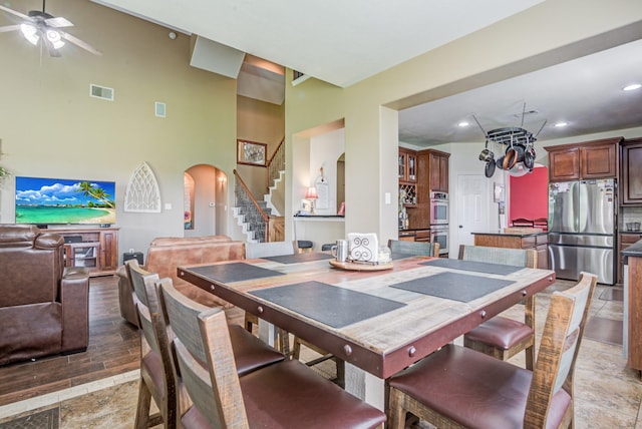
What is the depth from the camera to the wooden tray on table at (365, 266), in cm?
174.9
